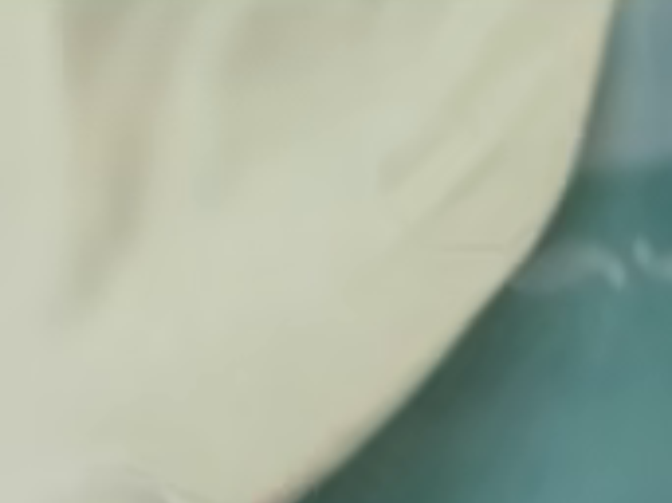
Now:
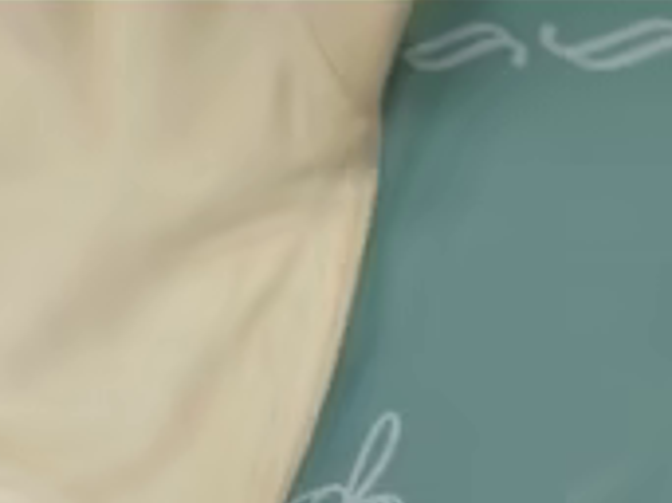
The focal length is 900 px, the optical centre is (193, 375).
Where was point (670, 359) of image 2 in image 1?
out of view
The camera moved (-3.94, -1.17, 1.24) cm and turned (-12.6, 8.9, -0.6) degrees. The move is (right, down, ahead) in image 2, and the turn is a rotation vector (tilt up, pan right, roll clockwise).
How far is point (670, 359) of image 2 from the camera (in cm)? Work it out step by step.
Same point in image 1: out of view, so can't triangulate
Depth by eye ≈ 21.2 cm
